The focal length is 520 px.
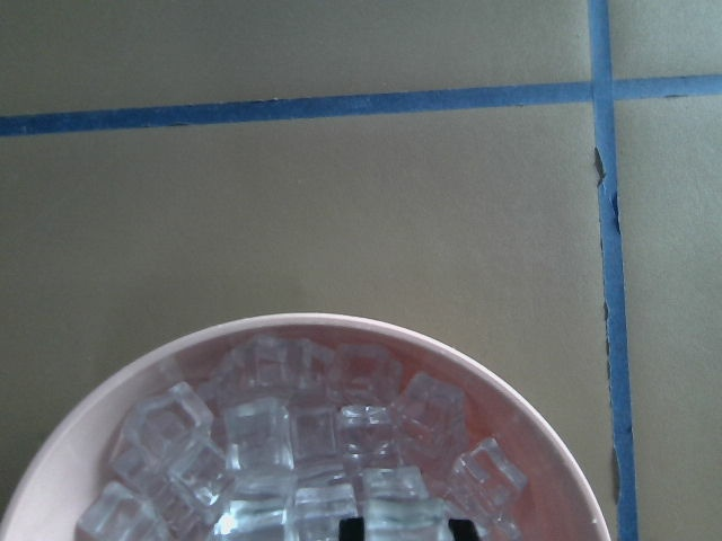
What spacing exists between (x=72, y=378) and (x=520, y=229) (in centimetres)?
23.8

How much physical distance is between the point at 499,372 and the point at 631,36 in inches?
7.23

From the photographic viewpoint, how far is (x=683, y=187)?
0.871 feet

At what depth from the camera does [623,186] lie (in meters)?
0.265

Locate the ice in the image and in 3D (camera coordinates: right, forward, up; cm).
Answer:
[306, 445], at (-2.2, 20.7, -7.0)

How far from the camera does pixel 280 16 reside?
26.3cm

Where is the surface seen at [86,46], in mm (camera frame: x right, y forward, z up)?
(-139, 262, 112)

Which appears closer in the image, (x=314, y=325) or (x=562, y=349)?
(x=314, y=325)

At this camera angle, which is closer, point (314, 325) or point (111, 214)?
point (314, 325)

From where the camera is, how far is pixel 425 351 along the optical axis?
166 millimetres

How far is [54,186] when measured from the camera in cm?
26.2

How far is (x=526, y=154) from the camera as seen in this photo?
10.41 inches

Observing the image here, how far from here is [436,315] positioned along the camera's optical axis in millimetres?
264

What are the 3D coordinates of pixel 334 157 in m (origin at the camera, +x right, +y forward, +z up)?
(-0.014, 0.264, 0.056)

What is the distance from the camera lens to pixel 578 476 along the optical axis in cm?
16.4

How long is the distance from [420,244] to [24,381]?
21.1 centimetres

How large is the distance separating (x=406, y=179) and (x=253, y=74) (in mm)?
94
